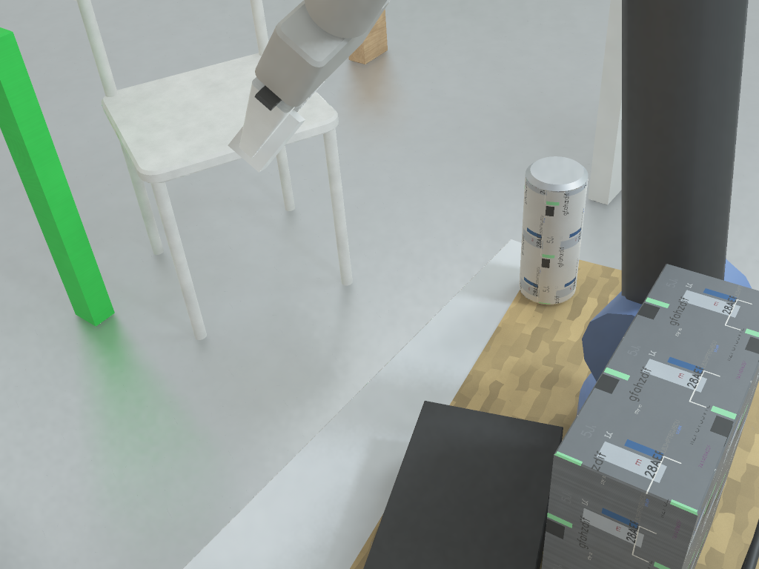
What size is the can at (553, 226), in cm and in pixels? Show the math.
Physical size ≈ 13.9 cm
Opposite edges: (549, 305), (557, 156)
Size in the image = √((557 − 549)² + (305 − 156)²) = 149 px
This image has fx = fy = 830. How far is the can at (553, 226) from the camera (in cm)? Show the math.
Depth = focal length × physical size / size in the image = 830 × 13.9 / 149 = 77.4 cm
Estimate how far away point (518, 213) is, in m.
2.24
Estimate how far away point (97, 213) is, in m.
2.38
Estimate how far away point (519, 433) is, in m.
0.60
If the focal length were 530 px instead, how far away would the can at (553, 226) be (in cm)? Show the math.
Depth = focal length × physical size / size in the image = 530 × 13.9 / 149 = 49.4 cm
